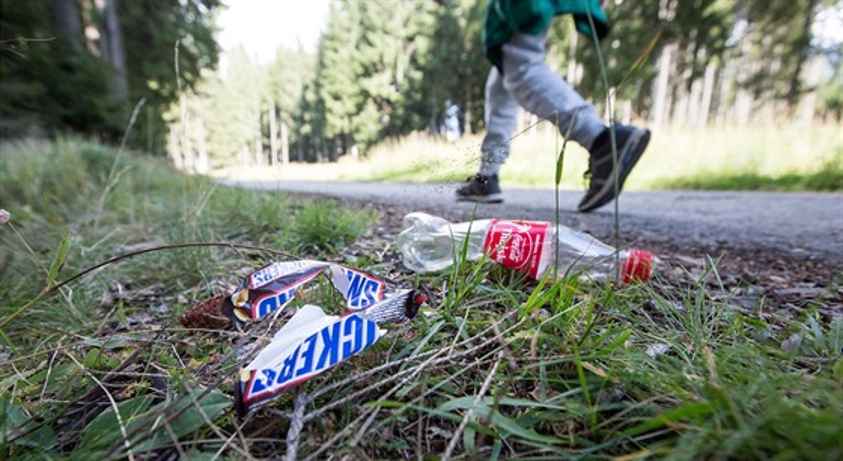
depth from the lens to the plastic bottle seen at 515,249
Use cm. approximately 41.2 cm
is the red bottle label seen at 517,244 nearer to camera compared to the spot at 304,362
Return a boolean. false
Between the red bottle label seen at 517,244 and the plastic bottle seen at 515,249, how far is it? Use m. approximately 0.004 m
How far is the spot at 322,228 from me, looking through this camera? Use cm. approximately 55.8 cm
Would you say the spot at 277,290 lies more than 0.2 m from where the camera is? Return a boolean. true
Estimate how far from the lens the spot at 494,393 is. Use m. approximately 0.275 m
